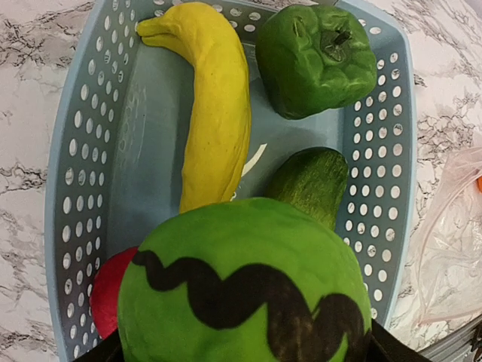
If the picture loses rows of pixels from its bottom, does the yellow banana near (191, 29) outlast the red fruit near (104, 296)?
Answer:
yes
If you rotated the image a full 360 degrees, which side of the yellow banana near (191, 29) would the red fruit near (104, 296) be on, right or left?
Answer:
left
After spinning the image a full circle, would the red fruit near (104, 296) lie right or left of centre?
Answer:
left
Trimming the image upward from its lower edge, which of the red fruit near (104, 296) or the yellow banana near (191, 29) is the first to be trimmed off?
Answer:
the red fruit
